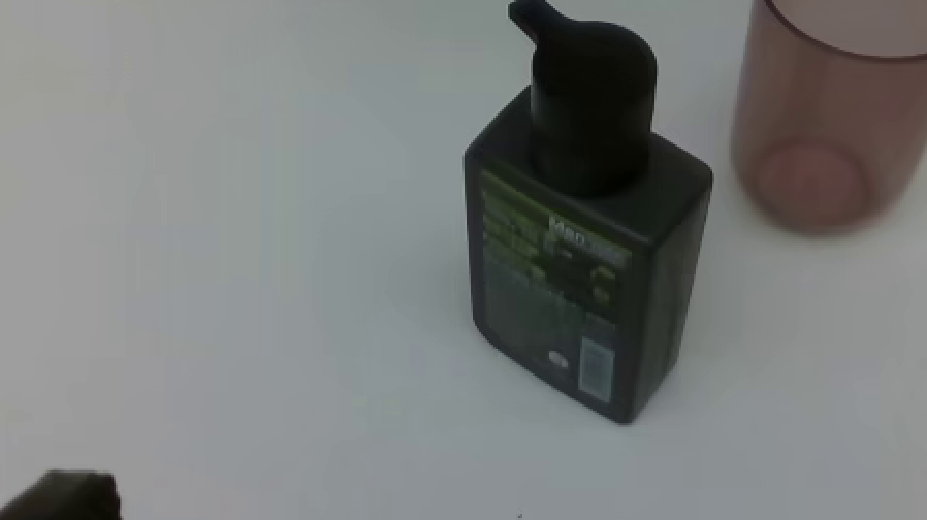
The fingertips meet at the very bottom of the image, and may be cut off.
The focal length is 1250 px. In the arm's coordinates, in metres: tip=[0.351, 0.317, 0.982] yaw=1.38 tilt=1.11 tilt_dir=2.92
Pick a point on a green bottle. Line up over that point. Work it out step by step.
Green bottle: at (583, 244)
Spot straight below the gripper: below the image
Offset right in the image ≈ 0.030 m
Offset up in the image ≈ 0.148 m
Image right, in the arm's axes = (cos(yaw), sin(yaw)) = (cos(1.38), sin(1.38)) = (0.190, 0.982)
Image up, in the arm's axes = (-sin(yaw), cos(yaw)) = (-0.982, 0.190)
Move = offset right * image right + offset up * image up = 0.030 * (0.190, 0.982) + 0.148 * (-0.982, 0.190) = (-0.140, 0.058) m
Goal = tip + move = (0.351, 0.317) + (-0.140, 0.058) = (0.211, 0.375) m
Length of the move = sqrt((-0.140)^2 + 0.058^2) = 0.152 m
Lined up before the move (within 0.02 m)? 0.152 >= 0.02, so no
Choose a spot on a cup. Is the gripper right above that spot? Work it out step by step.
Cup: at (855, 69)
Spot straight below the gripper: below the image
Offset right in the image ≈ 0.111 m
Offset up in the image ≈ 0.205 m
Image right, in the arm's axes = (cos(yaw), sin(yaw)) = (cos(1.38), sin(1.38)) = (0.190, 0.982)
Image up, in the arm's axes = (-sin(yaw), cos(yaw)) = (-0.982, 0.190)
Move = offset right * image right + offset up * image up = 0.111 * (0.190, 0.982) + 0.205 * (-0.982, 0.190) = (-0.180, 0.148) m
Goal = tip + move = (0.351, 0.317) + (-0.180, 0.148) = (0.171, 0.465) m
Length of the move = sqrt((-0.180)^2 + 0.148^2) = 0.233 m
Lined up (within 0.02 m)? 0.233 >= 0.02, so no
